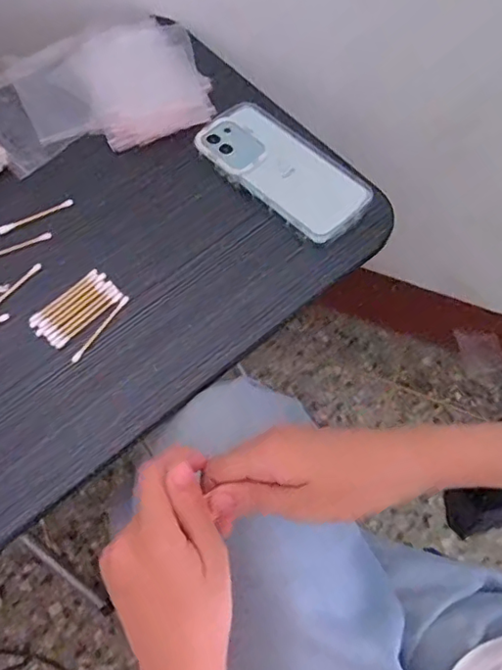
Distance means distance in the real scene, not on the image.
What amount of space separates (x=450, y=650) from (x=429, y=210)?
49.1 cm

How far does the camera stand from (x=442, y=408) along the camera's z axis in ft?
2.994

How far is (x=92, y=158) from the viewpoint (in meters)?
0.522

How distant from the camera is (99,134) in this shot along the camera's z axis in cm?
53.1

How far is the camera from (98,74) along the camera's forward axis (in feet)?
1.799

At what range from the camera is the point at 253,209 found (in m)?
0.498

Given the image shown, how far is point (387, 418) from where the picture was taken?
35.71 inches

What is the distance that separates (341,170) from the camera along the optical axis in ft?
1.673

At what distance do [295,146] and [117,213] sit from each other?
0.173m

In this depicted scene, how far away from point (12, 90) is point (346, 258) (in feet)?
1.202

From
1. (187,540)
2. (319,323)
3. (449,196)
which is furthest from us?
(319,323)

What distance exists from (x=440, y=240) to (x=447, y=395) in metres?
0.316

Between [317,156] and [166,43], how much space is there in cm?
20.3

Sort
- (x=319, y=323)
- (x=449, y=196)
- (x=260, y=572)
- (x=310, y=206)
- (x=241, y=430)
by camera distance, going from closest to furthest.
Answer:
(x=260, y=572), (x=241, y=430), (x=310, y=206), (x=449, y=196), (x=319, y=323)

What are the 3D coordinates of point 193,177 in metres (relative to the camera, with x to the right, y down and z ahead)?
(-0.053, -0.144, 0.511)

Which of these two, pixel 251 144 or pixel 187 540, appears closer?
pixel 187 540

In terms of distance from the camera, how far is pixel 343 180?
19.83 inches

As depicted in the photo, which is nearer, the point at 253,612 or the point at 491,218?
the point at 253,612

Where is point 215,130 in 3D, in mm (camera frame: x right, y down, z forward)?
(-33, -194, 528)

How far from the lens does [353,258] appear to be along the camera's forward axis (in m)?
0.491

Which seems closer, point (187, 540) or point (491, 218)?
point (187, 540)

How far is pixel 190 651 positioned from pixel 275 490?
0.091 m

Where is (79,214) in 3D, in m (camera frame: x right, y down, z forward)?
(-0.154, -0.110, 0.501)
